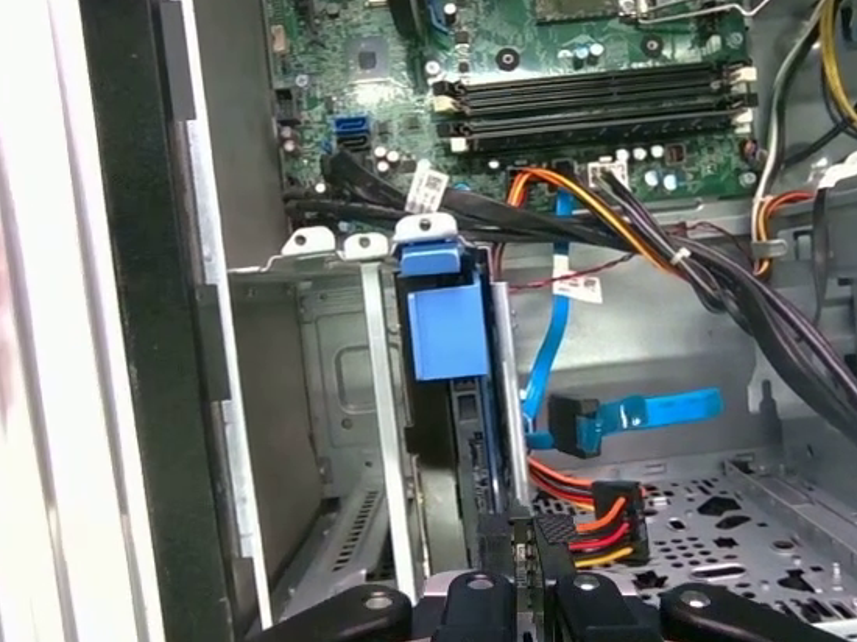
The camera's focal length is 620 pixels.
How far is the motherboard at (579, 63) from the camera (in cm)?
31.2
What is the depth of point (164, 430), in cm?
16.2
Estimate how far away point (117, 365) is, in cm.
33.4
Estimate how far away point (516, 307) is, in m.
0.338
